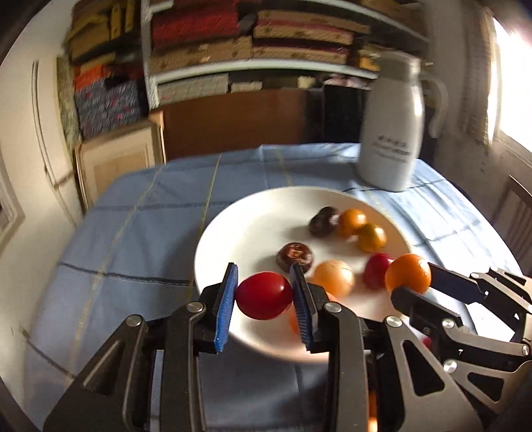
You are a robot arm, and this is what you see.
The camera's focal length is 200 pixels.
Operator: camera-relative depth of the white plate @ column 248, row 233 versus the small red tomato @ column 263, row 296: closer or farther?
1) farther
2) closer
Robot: 1
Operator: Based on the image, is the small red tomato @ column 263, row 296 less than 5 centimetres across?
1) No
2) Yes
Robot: 2
